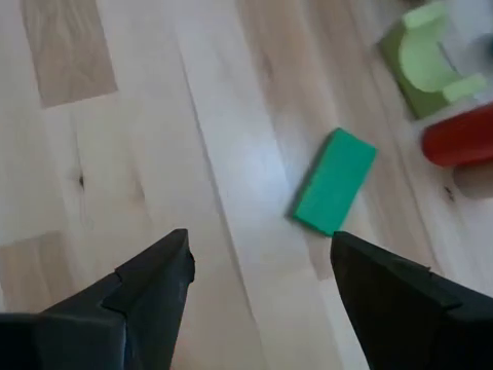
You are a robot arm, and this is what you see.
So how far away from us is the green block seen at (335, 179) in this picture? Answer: 19.6 cm
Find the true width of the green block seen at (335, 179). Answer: 2.8 cm
